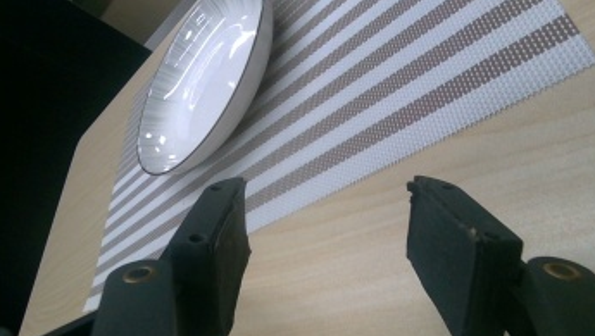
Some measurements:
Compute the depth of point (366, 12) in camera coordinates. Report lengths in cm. I'd say 22.9 centimeters.
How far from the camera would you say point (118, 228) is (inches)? Roughly 15.9 inches from the viewpoint.
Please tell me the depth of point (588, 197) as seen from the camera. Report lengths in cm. It's roughly 11.9 centimeters from the lens.
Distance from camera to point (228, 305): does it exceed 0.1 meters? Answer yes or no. no
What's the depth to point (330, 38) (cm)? Somewhere near 24.7 centimeters.
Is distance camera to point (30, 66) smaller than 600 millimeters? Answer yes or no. no
